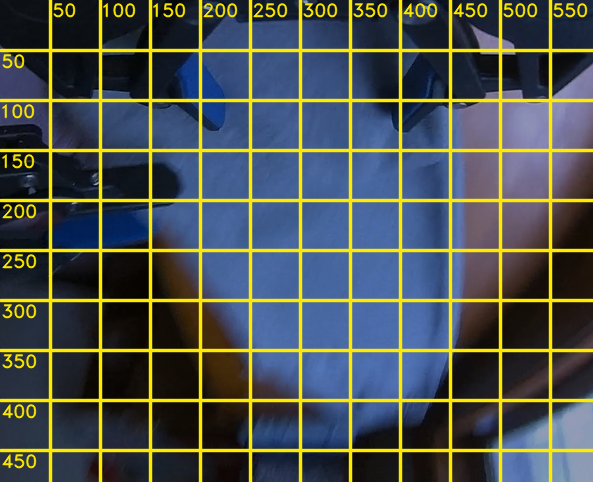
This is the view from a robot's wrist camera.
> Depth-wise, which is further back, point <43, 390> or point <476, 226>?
I'd go with point <43, 390>.
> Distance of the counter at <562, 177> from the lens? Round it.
The counter at <562, 177> sits about 25 centimetres away.
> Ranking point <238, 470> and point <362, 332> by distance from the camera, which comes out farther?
The farther one is point <238, 470>.
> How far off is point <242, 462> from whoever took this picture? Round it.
105 centimetres, roughly.
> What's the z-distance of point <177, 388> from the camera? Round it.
I'd estimate 107 centimetres.
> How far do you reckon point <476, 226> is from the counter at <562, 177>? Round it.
I'd say 9 centimetres.
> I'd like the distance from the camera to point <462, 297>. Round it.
38 centimetres from the camera.
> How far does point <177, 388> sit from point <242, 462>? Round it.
33 centimetres or so.
